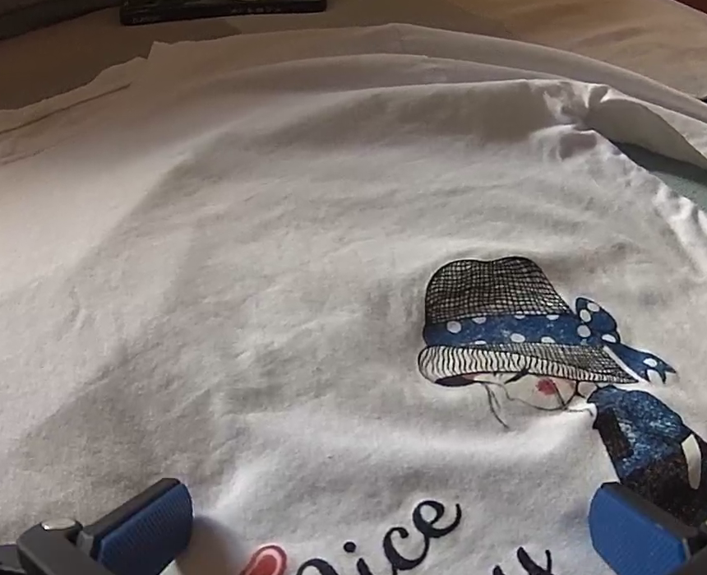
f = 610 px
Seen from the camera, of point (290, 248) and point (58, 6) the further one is point (58, 6).
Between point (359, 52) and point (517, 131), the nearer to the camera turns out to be point (517, 131).
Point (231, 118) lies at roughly 28 centimeters from the camera.
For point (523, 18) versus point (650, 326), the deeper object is point (523, 18).
